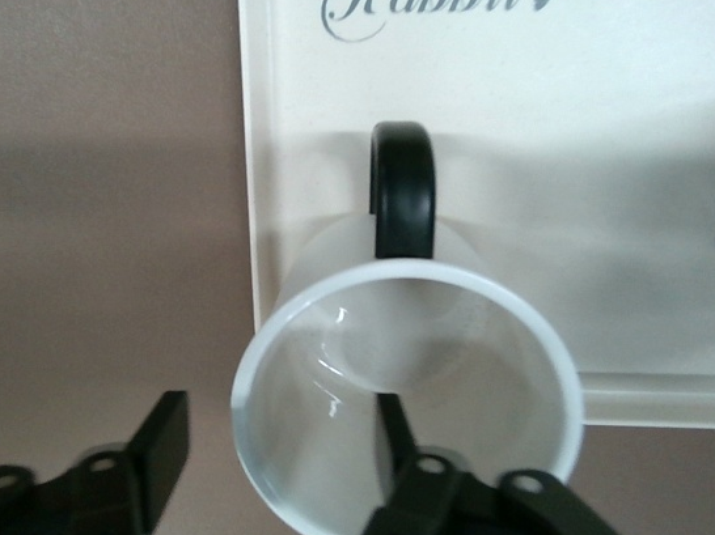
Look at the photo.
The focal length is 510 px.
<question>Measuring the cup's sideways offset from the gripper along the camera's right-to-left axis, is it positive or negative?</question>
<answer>negative</answer>
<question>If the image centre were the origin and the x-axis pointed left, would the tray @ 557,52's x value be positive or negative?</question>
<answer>negative</answer>
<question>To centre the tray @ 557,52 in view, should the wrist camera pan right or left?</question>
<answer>right</answer>
